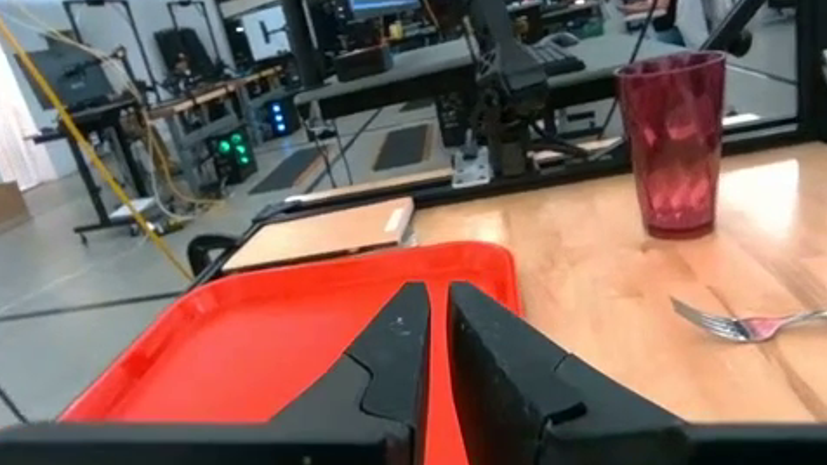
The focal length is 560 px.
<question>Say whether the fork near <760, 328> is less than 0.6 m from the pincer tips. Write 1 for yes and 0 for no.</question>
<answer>1</answer>
